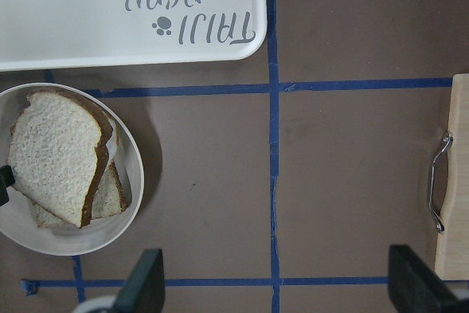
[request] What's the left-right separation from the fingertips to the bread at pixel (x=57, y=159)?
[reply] 209 mm left
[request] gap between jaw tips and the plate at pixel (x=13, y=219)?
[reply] 384 mm
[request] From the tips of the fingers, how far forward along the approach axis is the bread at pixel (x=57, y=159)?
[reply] 221 mm
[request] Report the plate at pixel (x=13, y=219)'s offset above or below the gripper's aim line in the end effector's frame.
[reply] 79 mm down
